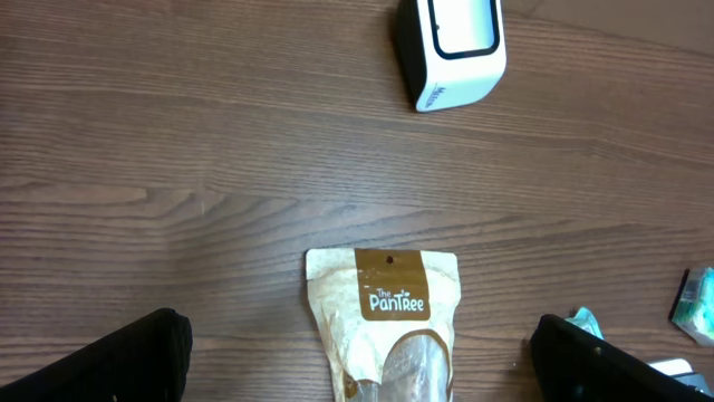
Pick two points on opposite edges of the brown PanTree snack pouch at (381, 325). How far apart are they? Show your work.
Real size: about 12.7 cm
Edge pixels: (318, 325), (452, 325)
Size in pixels = 452 - 318 = 134 px
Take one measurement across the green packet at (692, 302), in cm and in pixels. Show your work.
Real size: about 7.8 cm
Edge pixels: (692, 270), (692, 336)
Size in pixels = 336 - 270 = 66 px
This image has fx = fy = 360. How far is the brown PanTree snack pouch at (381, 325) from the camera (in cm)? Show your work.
Depth = focal length * real size / size in pixels = 360 * 12.7 / 134 = 34.1 cm
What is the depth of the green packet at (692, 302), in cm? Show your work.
Depth = focal length * real size / size in pixels = 360 * 7.8 / 66 = 42.5 cm
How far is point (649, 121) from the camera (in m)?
0.474
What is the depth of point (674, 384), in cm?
6.1
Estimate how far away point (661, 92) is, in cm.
48.9
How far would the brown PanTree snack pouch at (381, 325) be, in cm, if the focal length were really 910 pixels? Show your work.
Depth = focal length * real size / size in pixels = 910 * 12.7 / 134 = 86.2 cm
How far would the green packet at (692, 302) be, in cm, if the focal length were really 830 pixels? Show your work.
Depth = focal length * real size / size in pixels = 830 * 7.8 / 66 = 98.1 cm
